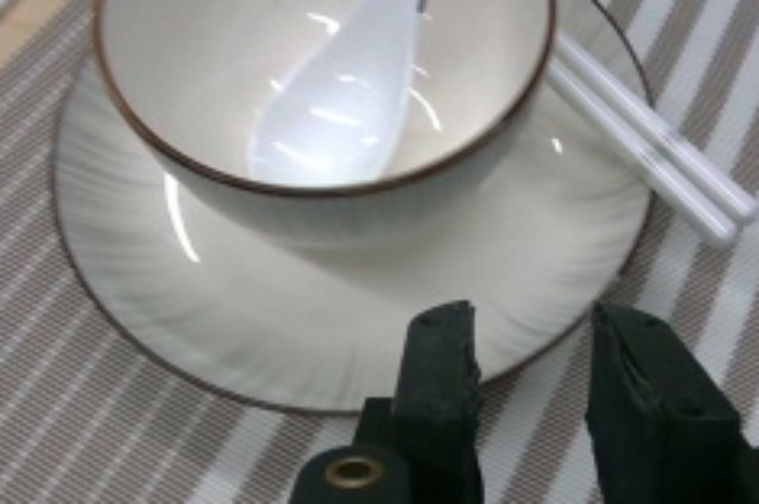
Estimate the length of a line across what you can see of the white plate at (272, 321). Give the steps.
Actual size ≈ 15.8 cm
Edges: (58, 229), (626, 261)
Apparent size = √((626 − 58)² + (261 − 229)²) = 569 px
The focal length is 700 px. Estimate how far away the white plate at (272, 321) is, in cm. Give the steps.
Distance from the camera = focal length × actual size ÷ apparent size = 700 × 15.8 ÷ 569 = 19.4 cm
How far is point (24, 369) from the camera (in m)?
0.21
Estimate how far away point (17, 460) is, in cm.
20.0
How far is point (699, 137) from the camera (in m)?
0.25
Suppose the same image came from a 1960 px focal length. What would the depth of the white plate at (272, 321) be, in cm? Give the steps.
Distance from the camera = focal length × actual size ÷ apparent size = 1960 × 15.8 ÷ 569 = 54.4 cm
